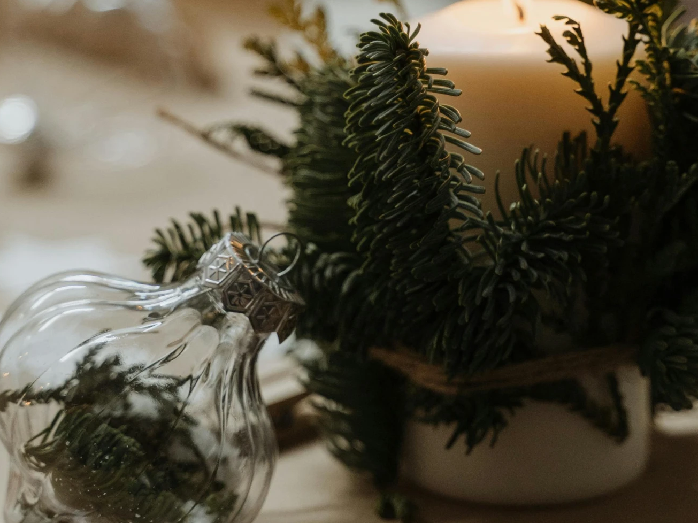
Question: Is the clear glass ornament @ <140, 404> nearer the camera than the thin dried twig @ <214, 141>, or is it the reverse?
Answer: The clear glass ornament.

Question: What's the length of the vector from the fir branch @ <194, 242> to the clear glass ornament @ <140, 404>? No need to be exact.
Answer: 7 cm.

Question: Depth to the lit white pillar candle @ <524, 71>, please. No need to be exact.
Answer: 48 cm.

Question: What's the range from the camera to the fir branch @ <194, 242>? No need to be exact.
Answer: 51 cm.

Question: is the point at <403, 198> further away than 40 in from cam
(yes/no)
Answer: No.

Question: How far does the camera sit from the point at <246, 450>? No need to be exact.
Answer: 47 cm.

